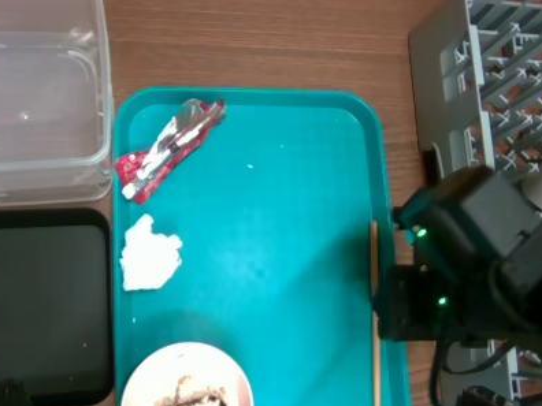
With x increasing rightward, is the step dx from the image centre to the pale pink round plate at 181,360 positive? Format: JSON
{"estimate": "no"}
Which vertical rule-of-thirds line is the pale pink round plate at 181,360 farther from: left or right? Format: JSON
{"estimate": "right"}
